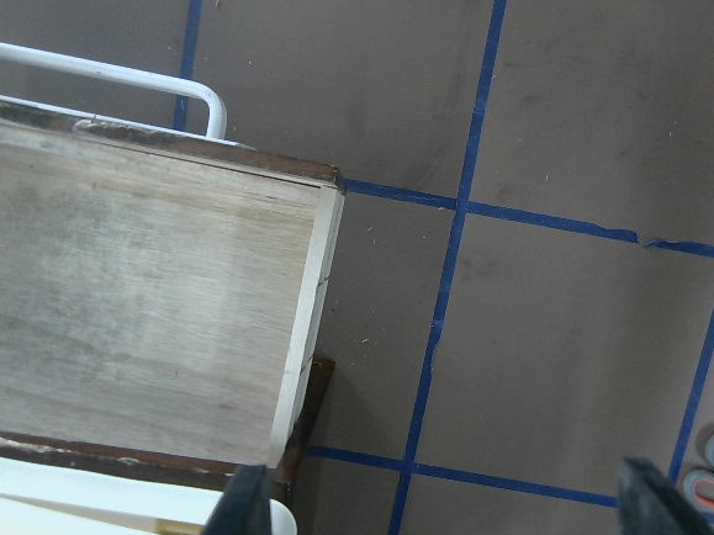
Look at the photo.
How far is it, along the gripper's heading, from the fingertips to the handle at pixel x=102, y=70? 18.3 centimeters.
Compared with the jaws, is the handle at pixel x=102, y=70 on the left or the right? Left.
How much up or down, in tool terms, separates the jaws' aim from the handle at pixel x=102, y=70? Up: 15.3 centimeters.
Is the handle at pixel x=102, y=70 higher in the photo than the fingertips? Yes.
